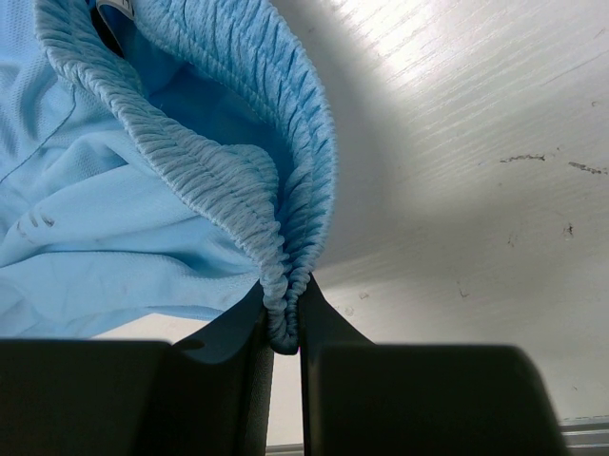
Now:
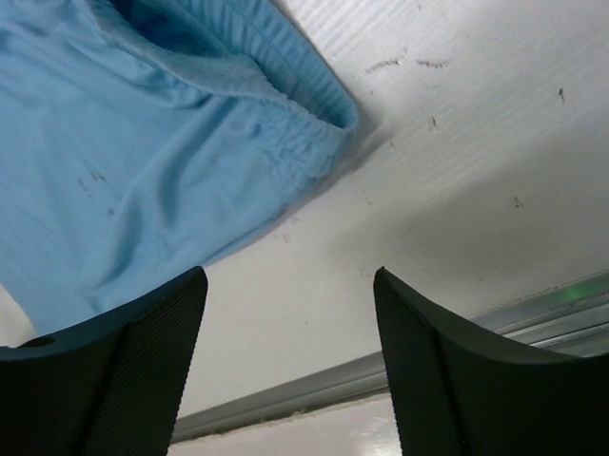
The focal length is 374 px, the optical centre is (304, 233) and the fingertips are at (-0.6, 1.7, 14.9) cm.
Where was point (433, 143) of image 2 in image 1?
[561, 251]
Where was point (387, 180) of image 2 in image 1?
[493, 277]
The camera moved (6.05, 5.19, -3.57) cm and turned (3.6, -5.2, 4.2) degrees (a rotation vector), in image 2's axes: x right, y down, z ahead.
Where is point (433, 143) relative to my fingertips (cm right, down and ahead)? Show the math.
Match in image 1: (561, 251)
Lens distortion: small
Corrected for the turn = (561, 251) rotated by (-3.6, 5.2, -4.2) degrees = (617, 255)
Shift in x = 617 − 433 = 184 px
Pixels from centre = 617 − 304 = 313 px
Depth = (focal length × move right − pixels from centre × move ahead) / shift = (374 × 6.05 − 313 × (-3.57)) / 184 = (2262.7 − (-1117.41)) / 184 = 3380.11 / 184 = 18.4 cm
Right of the camera = (x − centre x) × depth / focal length = (433 − 304) × 18.4 / 374 = 6.3 cm
Down from the camera = (y − centre y) × depth / focal length = (143 − 233) × 18.4 / 374 = -4.4 cm
Offset = (right, down, depth) − fingertips = (6.3, -4.4, 18.4) − (-0.6, 1.7, 14.9) = (6.9, -6.1, 3.5) cm
If I closed now, would that point be between the fingertips? no
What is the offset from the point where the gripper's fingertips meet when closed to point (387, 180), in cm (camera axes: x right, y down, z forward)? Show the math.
Match in image 1: (493, 277)
Lens distortion: small
Corrected for the turn = (493, 277) rotated by (-3.6, 5.2, -4.2) degrees = (544, 288)
Shift in x = 544 − 387 = 157 px
Pixels from centre = 544 − 304 = 240 px
Depth = (focal length × move right − pixels from centre × move ahead) / shift = (374 × 6.05 − 240 × (-3.57)) / 157 = (2262.7 − (-856.8)) / 157 = 3119.5 / 157 = 19.9 cm
Right of the camera = (x − centre x) × depth / focal length = (387 − 304) × 19.9 / 374 = 4.4 cm
Down from the camera = (y − centre y) × depth / focal length = (180 − 233) × 19.9 / 374 = -2.8 cm
Offset = (right, down, depth) − fingertips = (4.4, -2.8, 19.9) − (-0.6, 1.7, 14.9) = (5.0, -4.5, 5.0) cm
If I closed now, would that point be between the fingertips? no
